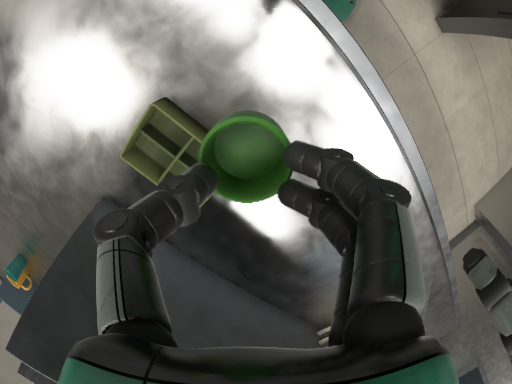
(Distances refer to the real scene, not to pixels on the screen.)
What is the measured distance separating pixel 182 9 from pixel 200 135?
0.533ft

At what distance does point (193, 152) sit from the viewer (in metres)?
0.311

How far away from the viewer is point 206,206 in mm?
364

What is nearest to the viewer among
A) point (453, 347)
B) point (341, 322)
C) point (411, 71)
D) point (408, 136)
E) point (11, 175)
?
point (341, 322)

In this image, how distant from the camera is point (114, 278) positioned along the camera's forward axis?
5.6cm

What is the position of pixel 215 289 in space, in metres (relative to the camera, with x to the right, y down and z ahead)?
(-0.079, 0.190, 0.426)

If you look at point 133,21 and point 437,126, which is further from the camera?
point 437,126

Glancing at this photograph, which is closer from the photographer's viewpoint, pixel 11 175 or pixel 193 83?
pixel 193 83

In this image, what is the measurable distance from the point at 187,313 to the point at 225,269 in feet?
0.420

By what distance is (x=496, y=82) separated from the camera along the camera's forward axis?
921 millimetres

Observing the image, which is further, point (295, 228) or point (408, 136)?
point (295, 228)

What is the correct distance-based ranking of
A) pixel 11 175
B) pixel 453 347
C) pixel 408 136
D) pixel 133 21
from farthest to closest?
pixel 453 347 → pixel 11 175 → pixel 408 136 → pixel 133 21

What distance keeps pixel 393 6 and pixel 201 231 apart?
1.384 metres

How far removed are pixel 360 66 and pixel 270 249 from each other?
0.329 m

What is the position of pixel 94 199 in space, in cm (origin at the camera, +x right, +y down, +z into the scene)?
(-29.4, 1.4, 35.7)

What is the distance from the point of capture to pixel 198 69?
254 millimetres

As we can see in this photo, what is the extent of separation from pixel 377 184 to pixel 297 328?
0.583 meters

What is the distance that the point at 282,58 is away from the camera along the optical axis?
0.816 ft

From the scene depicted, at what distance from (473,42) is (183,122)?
71.59 inches

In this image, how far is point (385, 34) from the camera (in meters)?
0.899

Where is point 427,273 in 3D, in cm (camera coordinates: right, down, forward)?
(47.0, 22.3, 49.6)

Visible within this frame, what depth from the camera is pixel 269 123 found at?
116 millimetres

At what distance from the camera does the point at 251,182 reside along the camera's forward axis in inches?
6.07
